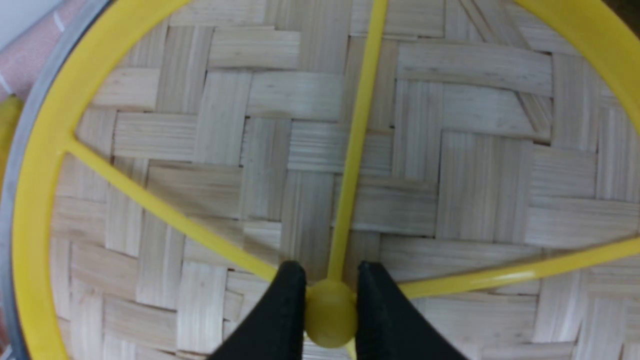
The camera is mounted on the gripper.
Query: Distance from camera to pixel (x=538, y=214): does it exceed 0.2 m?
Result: No
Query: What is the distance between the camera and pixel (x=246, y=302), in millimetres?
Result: 125 mm
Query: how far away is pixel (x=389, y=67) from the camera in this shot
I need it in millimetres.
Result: 124 mm
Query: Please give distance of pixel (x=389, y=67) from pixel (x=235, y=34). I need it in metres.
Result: 0.045 m
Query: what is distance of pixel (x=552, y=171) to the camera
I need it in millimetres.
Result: 121 mm
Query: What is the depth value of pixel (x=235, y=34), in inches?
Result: 5.1 in
